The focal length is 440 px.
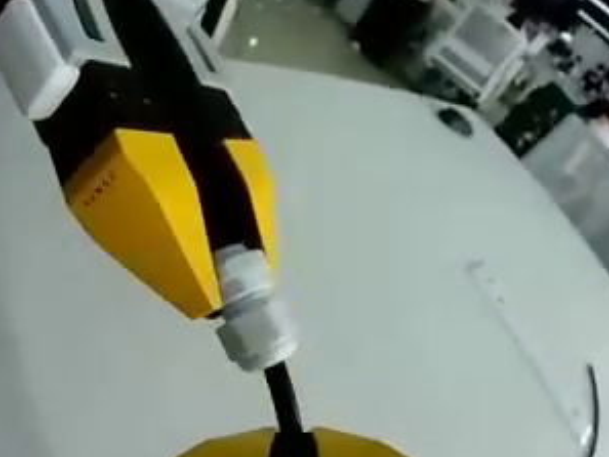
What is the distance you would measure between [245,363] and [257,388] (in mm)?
218

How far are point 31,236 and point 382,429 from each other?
0.33m

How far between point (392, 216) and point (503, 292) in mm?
201

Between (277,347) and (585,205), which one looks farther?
(585,205)

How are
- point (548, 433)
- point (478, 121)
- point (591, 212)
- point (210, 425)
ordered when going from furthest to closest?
1. point (478, 121)
2. point (591, 212)
3. point (548, 433)
4. point (210, 425)

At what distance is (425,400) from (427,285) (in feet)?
0.50

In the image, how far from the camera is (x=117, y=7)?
0.414 feet

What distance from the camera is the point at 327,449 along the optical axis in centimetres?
9.2

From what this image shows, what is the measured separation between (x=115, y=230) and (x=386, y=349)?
34.4cm

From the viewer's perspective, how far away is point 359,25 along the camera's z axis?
11.404 feet

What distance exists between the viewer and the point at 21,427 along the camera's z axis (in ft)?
0.67

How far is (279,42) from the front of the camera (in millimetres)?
2777

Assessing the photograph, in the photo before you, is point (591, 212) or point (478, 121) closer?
point (591, 212)

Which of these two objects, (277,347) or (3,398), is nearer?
(277,347)

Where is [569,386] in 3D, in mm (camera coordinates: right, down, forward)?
(378, 224, 504)

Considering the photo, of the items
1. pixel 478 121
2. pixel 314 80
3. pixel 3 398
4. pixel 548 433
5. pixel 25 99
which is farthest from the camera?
pixel 478 121

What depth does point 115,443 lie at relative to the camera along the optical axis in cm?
23.0

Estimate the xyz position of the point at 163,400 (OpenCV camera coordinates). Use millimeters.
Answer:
(-94, 117, 267)

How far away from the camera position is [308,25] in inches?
130.59

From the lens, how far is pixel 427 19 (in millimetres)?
3109

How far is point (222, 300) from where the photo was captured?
4.21 inches

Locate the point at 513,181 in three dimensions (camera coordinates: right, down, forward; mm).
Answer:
(490, -107, 928)

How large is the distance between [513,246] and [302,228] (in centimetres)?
43.1
